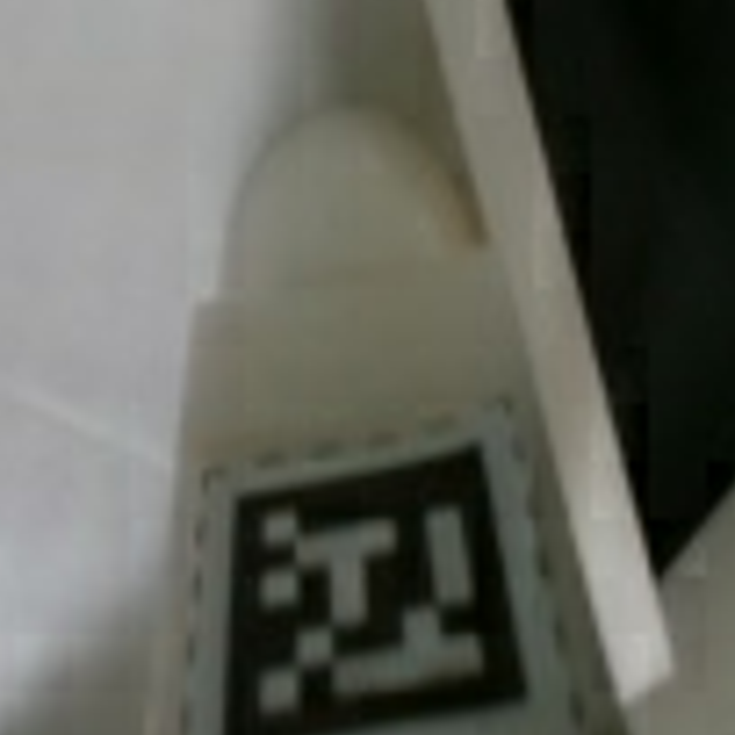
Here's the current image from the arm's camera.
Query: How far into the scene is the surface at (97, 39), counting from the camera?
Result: 131 mm
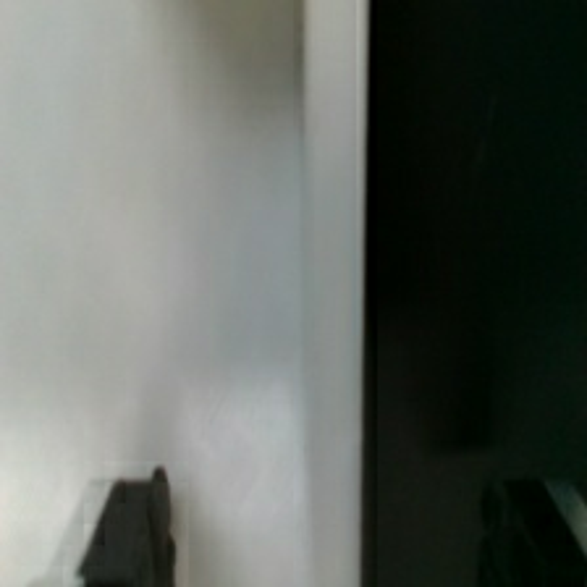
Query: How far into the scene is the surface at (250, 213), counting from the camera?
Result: 82 mm
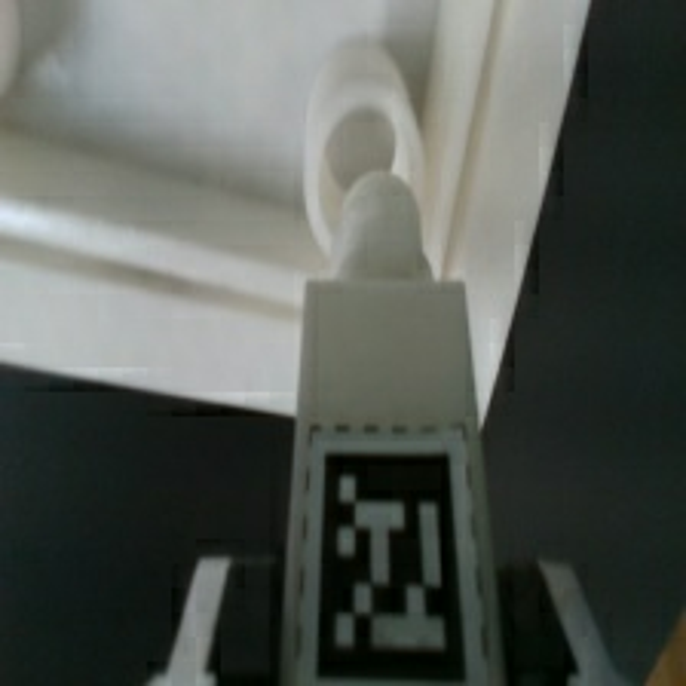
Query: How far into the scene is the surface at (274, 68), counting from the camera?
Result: 144 mm
